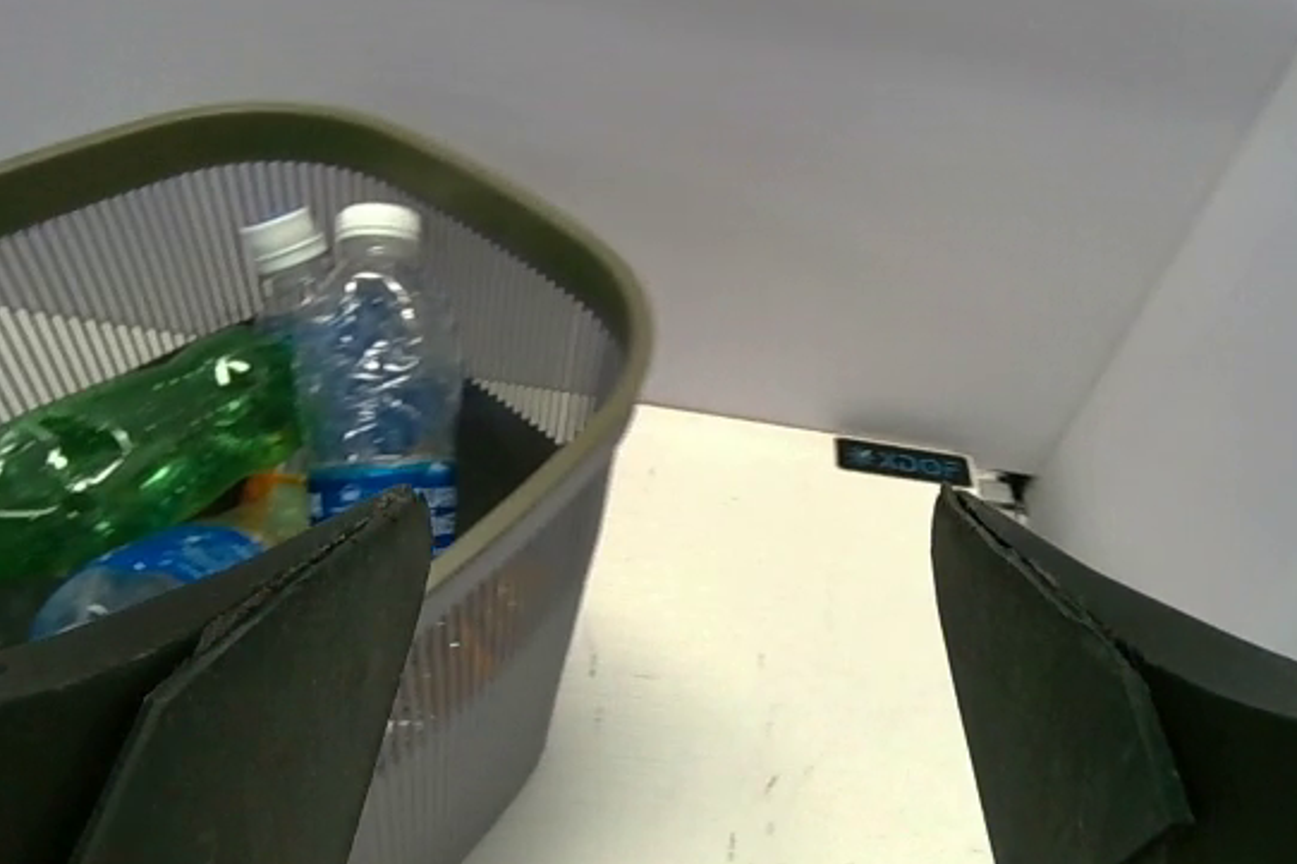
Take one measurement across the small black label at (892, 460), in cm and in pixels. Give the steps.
True size ≈ 10.7 cm
Endpoints: (839, 452), (969, 472)
Size in the image = √((969 - 839)² + (472 - 452)²) = 132 px
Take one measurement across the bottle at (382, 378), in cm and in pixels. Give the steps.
True size ≈ 6.2 cm
Endpoints: (300, 383), (463, 374)
Size in the image = √((463 - 300)² + (383 - 374)²) = 163 px
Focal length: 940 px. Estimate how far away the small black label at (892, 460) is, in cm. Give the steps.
Depth = focal length · true size / size in the image = 940 · 10.7 / 132 = 76.2 cm
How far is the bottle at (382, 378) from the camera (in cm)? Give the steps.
Depth = focal length · true size / size in the image = 940 · 6.2 / 163 = 35.8 cm
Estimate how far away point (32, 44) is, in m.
0.56
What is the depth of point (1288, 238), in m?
0.51
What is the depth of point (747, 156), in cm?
59.1
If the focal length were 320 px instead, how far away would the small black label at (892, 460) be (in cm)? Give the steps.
Depth = focal length · true size / size in the image = 320 · 10.7 / 132 = 25.9 cm
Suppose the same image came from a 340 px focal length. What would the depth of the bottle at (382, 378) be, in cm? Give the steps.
Depth = focal length · true size / size in the image = 340 · 6.2 / 163 = 12.9 cm
